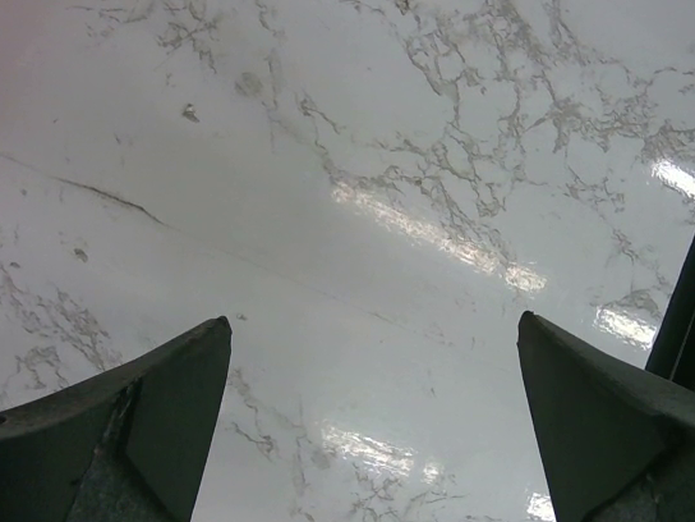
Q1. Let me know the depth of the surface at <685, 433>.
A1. 66 millimeters

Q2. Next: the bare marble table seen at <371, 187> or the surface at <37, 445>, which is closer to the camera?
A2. The surface at <37, 445>

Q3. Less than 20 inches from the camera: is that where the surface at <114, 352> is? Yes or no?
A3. Yes

